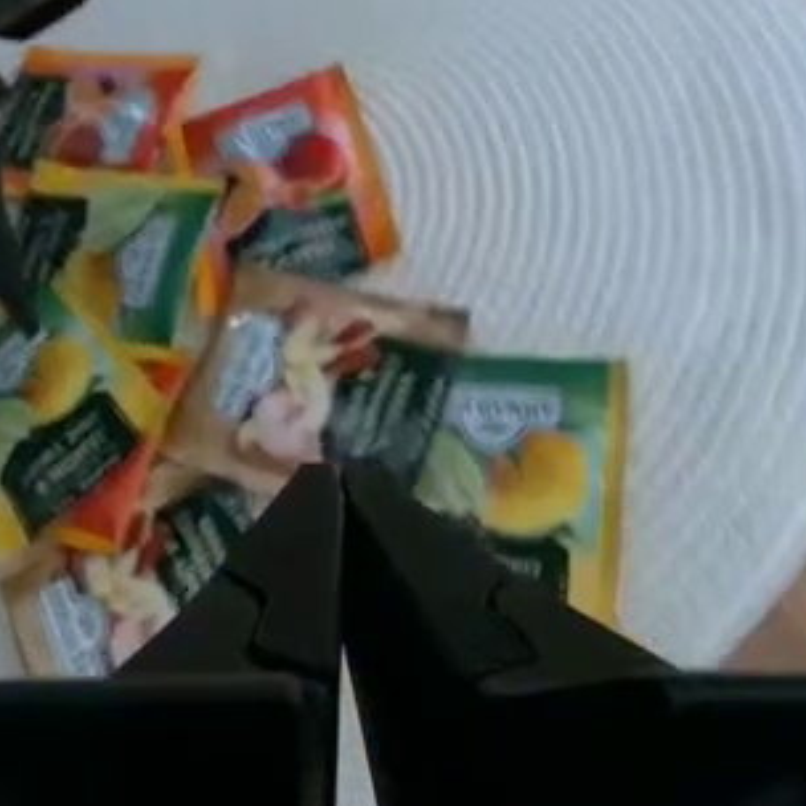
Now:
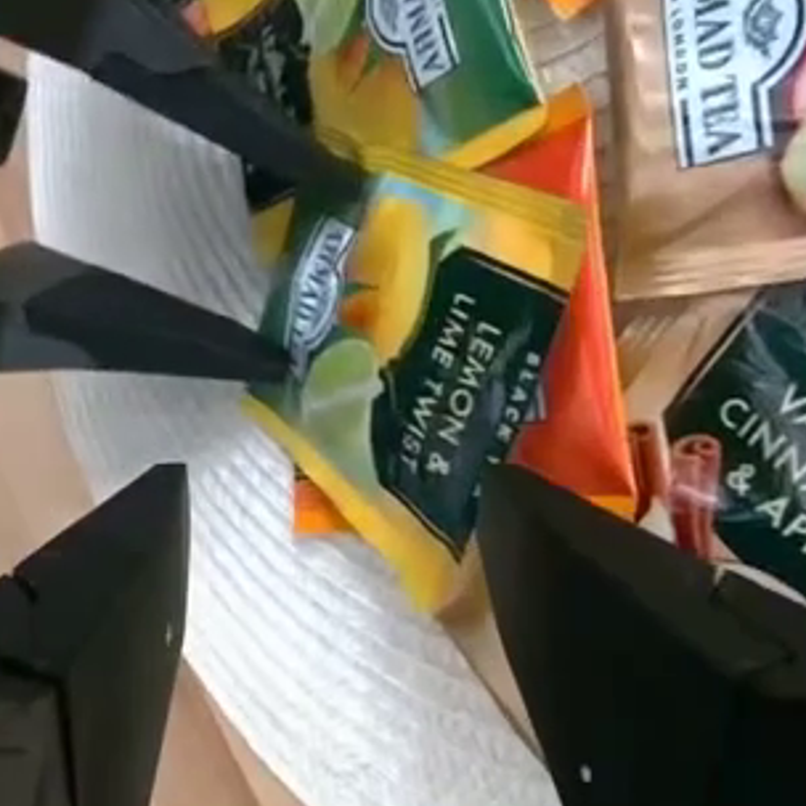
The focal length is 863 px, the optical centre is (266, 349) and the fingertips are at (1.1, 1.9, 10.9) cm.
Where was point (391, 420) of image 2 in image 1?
[24, 454]
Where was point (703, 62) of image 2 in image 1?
[236, 371]
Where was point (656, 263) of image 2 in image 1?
[179, 443]
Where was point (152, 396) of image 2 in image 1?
out of view
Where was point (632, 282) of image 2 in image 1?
[167, 446]
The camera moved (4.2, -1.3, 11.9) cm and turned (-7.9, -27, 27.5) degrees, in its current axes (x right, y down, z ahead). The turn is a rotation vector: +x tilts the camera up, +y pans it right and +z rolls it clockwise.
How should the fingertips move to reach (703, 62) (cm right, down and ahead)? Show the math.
In image 1: (236, 371)
Lens distortion: small
Corrected for the turn = (236, 371) rotated by (7.9, 27, -27.5) degrees = (638, 158)
Parallax in y = 158 - 62 = 96 px
Pixels from centre = 158 - 349 = -191 px
Depth = (focal length * move down - pixels from centre * move ahead) / parallax = (863 * (-1.3) - (-191) * 11.9) / 96 = (-1121.9 - (-2272.9)) / 96 = 1151 / 96 = 12.0 cm
Right of the camera = (x - centre x) * depth / focal length = (703 - 266) * 12.0 / 863 = 6.1 cm
Down from the camera = (y - centre y) * depth / focal length = (62 - 349) * 12.0 / 863 = -4.0 cm
From the fingertips = (right, down, depth) - fingertips = (6.1, -4.0, 12.0) - (1.1, 1.9, 10.9) = (5.0, -5.9, 1.1) cm
Between the fingers? no
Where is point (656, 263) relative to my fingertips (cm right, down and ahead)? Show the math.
In image 1: (179, 443)
Lens distortion: too large to triangulate
Depth by eye ~ 11.7 cm
Right of the camera = (x - centre x) * depth / focal length = (656 - 266) * 11.7 / 863 = 5.3 cm
Down from the camera = (y - centre y) * depth / focal length = (263 - 349) * 11.7 / 863 = -1.2 cm
From the fingertips = (right, down, depth) - fingertips = (5.3, -1.2, 11.7) - (1.1, 1.9, 10.9) = (4.2, -3.1, 0.8) cm
Between the fingers? no
